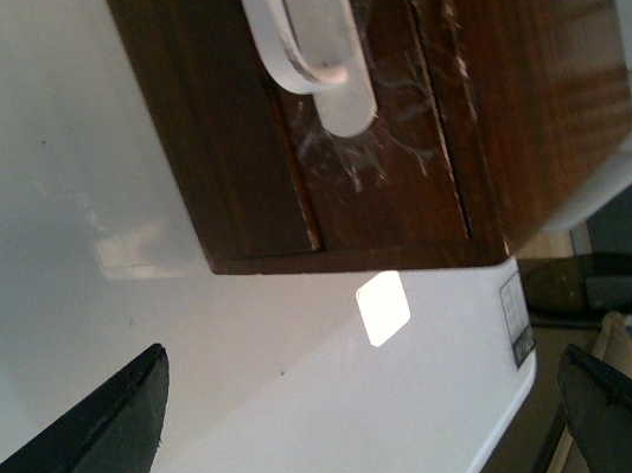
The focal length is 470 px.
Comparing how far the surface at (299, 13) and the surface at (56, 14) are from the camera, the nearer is the surface at (299, 13).
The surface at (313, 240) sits 238 mm from the camera.
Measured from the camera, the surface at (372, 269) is 222 mm away.
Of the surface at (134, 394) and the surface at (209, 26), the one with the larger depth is the surface at (209, 26).
